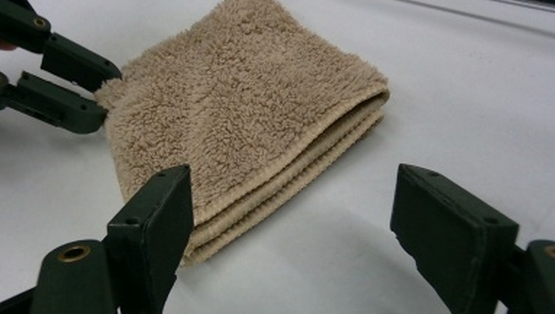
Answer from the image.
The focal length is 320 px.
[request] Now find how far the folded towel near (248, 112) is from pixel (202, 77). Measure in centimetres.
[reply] 4.1 centimetres
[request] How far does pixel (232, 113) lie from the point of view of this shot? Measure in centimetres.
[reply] 15.1 centimetres
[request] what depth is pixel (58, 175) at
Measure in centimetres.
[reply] 17.0 centimetres
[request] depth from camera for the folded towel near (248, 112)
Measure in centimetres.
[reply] 15.2 centimetres
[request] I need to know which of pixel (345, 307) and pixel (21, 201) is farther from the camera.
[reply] pixel (21, 201)
